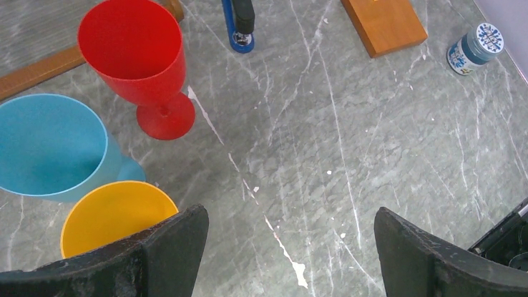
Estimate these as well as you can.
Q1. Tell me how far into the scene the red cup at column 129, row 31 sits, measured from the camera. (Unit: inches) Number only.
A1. 12

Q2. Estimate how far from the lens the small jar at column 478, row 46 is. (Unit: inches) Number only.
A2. 20

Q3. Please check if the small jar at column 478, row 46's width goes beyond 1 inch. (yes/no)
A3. yes

